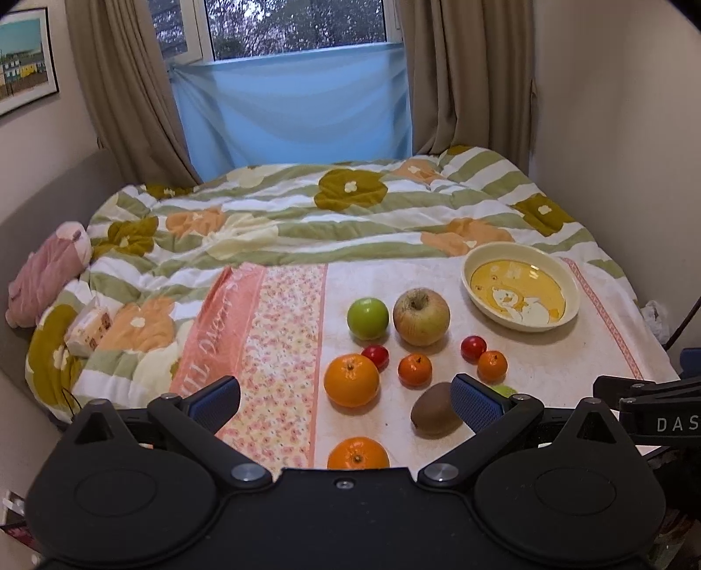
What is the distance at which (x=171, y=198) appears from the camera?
4.306 feet

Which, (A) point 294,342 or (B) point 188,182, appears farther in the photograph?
(B) point 188,182

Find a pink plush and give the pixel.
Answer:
(48, 272)

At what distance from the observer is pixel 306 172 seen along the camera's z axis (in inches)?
48.02

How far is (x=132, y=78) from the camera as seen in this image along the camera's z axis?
0.975 metres

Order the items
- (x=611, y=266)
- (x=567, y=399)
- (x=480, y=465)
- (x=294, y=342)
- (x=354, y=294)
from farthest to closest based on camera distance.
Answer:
1. (x=611, y=266)
2. (x=354, y=294)
3. (x=294, y=342)
4. (x=567, y=399)
5. (x=480, y=465)

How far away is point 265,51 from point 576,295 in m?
1.618

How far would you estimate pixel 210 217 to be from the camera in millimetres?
1086

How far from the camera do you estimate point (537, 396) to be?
0.341 metres

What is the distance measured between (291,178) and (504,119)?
106.9 centimetres

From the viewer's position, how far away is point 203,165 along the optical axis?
1.521m

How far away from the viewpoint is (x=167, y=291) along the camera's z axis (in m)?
0.874

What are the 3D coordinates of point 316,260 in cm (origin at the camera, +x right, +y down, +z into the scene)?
(-8.1, -12.2, 90.7)

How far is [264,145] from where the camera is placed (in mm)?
1496

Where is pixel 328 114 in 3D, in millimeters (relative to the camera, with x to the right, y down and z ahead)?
(-86, -936, 1422)

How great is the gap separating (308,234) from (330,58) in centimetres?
99.5

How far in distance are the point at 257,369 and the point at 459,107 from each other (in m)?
1.313

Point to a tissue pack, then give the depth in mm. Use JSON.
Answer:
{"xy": [90, 329], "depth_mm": 664}

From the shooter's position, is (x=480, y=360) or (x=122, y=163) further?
(x=122, y=163)
